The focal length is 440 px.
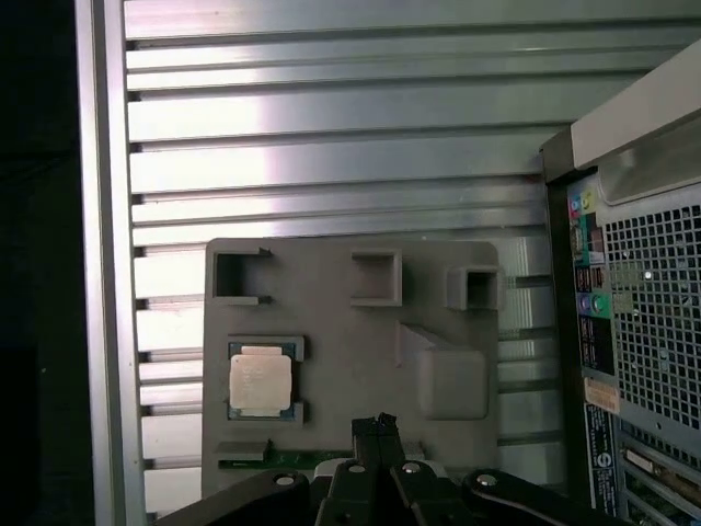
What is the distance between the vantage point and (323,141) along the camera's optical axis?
0.334 meters

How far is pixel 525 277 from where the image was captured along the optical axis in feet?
1.095

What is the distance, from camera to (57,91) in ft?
3.760

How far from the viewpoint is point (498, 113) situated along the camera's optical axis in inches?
13.23

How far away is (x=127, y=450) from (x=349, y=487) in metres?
0.290

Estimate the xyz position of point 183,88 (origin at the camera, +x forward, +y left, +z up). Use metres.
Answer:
(0.333, 0.127, 0.138)

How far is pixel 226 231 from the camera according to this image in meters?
0.329

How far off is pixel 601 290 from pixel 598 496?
0.155m

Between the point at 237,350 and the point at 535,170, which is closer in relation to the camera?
the point at 237,350

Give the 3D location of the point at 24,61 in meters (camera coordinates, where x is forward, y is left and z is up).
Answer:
(1.148, 0.864, 0.549)

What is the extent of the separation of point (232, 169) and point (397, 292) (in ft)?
0.516

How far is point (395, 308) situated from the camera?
1.061 ft

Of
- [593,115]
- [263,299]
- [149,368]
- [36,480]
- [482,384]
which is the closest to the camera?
[482,384]

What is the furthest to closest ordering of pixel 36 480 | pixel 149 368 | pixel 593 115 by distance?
1. pixel 36 480
2. pixel 149 368
3. pixel 593 115

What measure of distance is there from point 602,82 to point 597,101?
0.016 meters

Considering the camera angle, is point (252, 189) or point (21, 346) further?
point (21, 346)

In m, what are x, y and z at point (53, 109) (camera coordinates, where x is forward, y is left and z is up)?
(1.144, 0.786, 0.422)

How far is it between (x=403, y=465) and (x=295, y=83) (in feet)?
0.977

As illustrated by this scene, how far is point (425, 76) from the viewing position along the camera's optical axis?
336mm

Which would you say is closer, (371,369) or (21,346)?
(371,369)

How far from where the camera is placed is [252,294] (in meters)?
0.322

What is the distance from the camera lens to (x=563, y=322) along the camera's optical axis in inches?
12.38

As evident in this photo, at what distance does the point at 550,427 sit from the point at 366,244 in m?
0.198
